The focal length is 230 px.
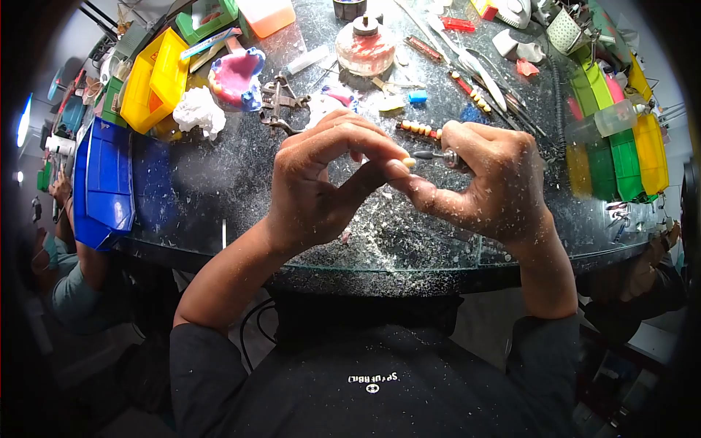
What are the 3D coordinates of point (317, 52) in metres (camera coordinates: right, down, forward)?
(-0.054, -0.226, 0.250)

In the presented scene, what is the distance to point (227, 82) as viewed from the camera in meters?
0.139

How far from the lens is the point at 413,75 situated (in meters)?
0.250

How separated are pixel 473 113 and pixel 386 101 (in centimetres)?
11.8

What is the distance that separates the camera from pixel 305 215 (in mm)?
144

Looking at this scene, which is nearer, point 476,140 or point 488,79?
point 476,140

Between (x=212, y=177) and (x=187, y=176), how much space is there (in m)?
0.054

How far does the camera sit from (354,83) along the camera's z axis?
10.01 inches

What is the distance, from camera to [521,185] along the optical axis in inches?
4.67

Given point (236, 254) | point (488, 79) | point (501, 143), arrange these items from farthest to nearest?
point (488, 79), point (236, 254), point (501, 143)

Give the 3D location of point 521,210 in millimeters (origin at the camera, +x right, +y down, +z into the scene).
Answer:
(115, -3, 126)

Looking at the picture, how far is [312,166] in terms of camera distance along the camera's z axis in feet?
0.424

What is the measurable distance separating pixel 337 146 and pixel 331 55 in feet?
0.735

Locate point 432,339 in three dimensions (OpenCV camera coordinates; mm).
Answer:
(104, 171, 260)

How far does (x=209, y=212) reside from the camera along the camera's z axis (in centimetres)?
25.2

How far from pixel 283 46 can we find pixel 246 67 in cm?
15.9

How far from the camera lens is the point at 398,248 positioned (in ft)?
0.817

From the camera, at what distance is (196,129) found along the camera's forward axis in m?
0.253

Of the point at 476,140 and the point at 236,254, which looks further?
the point at 236,254

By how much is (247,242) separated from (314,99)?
17.5 cm

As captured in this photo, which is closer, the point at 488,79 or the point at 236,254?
the point at 236,254

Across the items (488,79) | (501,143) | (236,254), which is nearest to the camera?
(501,143)

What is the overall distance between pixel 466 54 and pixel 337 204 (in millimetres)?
294
